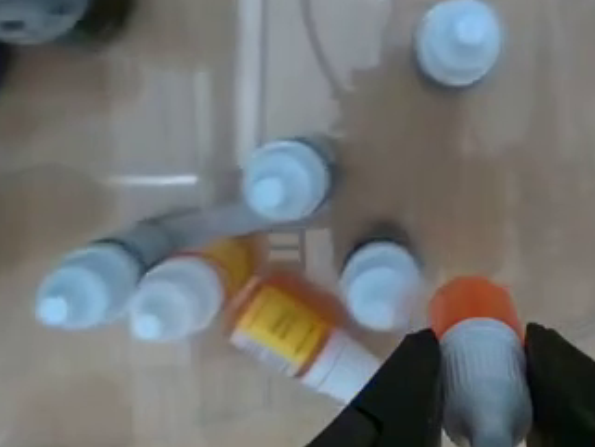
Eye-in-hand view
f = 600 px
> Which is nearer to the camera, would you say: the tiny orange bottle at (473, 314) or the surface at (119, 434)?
The tiny orange bottle at (473, 314)
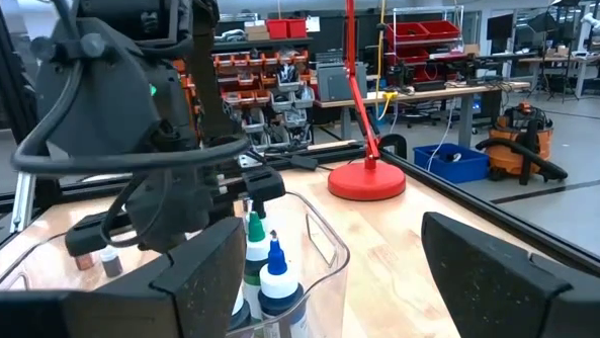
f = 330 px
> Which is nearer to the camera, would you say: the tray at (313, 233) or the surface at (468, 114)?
The tray at (313, 233)
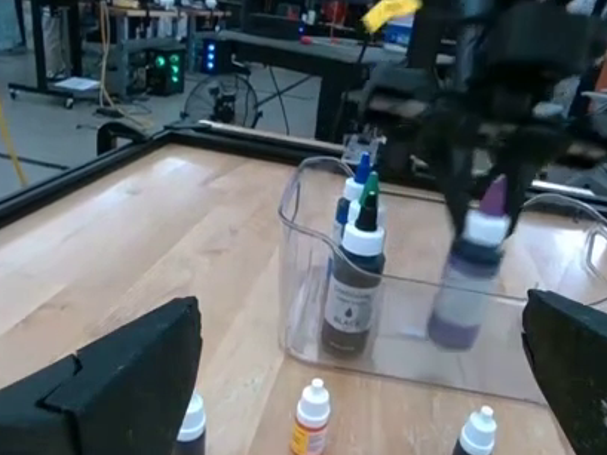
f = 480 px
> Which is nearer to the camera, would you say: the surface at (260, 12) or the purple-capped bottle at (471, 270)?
The purple-capped bottle at (471, 270)
